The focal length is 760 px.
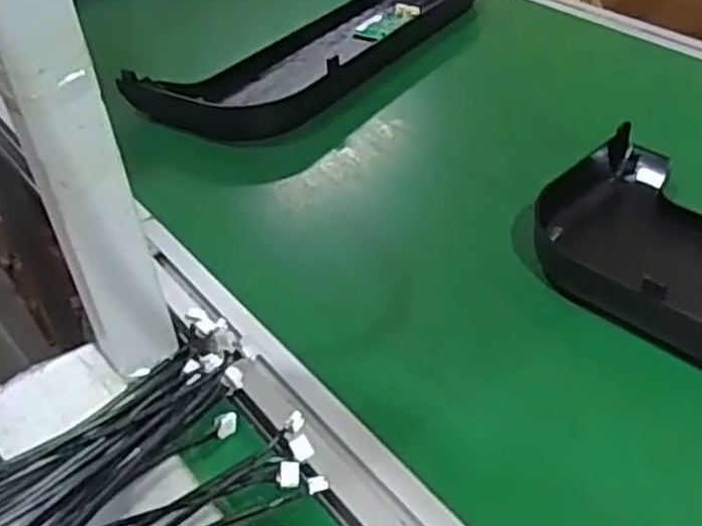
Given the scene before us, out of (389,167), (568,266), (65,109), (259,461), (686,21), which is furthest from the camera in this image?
(686,21)

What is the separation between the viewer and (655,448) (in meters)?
0.440

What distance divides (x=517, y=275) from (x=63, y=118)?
12.45 inches

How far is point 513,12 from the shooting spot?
3.096 ft

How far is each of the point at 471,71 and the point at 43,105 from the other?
1.869ft

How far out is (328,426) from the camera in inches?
18.27

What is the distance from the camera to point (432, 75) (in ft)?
2.823

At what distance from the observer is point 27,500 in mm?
437

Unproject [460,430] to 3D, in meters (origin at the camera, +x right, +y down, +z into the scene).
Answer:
(0.068, 0.102, 0.469)

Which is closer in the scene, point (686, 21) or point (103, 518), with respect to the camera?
point (103, 518)

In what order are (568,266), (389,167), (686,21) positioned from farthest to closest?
(686,21) → (389,167) → (568,266)

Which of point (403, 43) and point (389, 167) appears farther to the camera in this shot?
point (403, 43)

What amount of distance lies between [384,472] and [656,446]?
6.35 inches

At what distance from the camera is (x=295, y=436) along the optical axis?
1.502 feet

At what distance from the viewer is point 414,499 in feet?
1.405

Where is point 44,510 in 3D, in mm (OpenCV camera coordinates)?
(-159, 129, 433)

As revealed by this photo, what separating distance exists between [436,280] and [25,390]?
280 millimetres

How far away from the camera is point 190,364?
495mm

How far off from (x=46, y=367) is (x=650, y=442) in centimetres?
38.5

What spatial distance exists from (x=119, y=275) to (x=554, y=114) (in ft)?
1.716

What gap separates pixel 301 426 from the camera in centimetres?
46.3

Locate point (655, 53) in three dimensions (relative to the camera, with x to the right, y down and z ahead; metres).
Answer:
(0.363, -0.250, 0.854)

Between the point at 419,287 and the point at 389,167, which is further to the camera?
the point at 389,167
